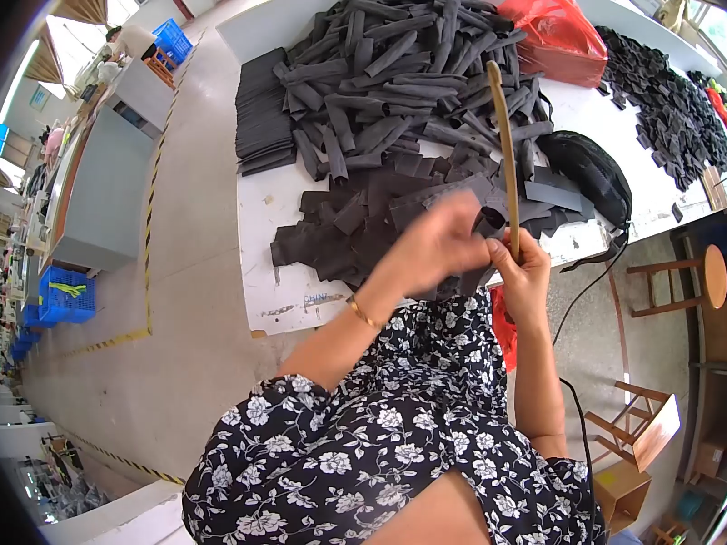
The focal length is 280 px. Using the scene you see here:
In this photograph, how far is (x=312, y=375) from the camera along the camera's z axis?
34.6cm

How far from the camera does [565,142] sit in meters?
0.471

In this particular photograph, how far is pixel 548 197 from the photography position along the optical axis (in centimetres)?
46.5

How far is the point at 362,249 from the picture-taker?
19.95 inches

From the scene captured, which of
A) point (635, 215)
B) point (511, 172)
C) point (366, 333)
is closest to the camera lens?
point (511, 172)

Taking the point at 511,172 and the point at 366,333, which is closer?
the point at 511,172

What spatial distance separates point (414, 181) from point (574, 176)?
0.382 metres

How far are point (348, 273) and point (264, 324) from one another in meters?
0.214

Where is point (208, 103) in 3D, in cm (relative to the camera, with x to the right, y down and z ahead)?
(-150.4, -158.0, 198.0)

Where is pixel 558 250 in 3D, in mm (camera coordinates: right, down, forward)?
(404, -48, 478)

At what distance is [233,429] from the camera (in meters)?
0.227

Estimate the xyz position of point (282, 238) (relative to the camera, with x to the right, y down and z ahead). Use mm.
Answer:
(-175, -72, 582)

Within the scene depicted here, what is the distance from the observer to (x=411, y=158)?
54.0cm

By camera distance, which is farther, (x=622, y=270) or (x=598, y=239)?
(x=622, y=270)

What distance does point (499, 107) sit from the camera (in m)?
0.192

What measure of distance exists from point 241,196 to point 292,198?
0.148m

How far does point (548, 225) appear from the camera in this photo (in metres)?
0.475

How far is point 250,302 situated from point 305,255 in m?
0.168

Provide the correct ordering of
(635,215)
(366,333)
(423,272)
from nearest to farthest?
(423,272)
(366,333)
(635,215)

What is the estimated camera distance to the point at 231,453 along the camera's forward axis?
0.199 metres

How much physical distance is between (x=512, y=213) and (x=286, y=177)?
0.512 meters

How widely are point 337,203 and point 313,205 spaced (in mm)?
59
